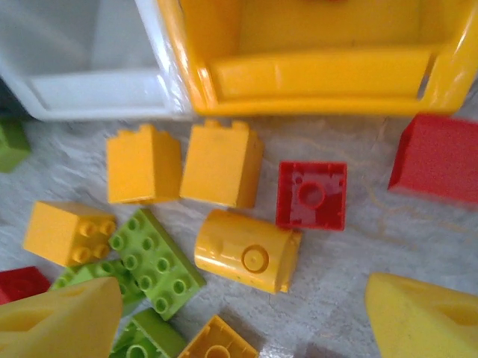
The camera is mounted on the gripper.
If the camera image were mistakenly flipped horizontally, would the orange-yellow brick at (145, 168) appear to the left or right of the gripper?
right
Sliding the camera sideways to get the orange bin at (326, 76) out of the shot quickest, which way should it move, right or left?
left
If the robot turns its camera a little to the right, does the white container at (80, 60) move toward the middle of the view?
no
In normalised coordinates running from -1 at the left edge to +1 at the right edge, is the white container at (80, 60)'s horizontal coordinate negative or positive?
negative
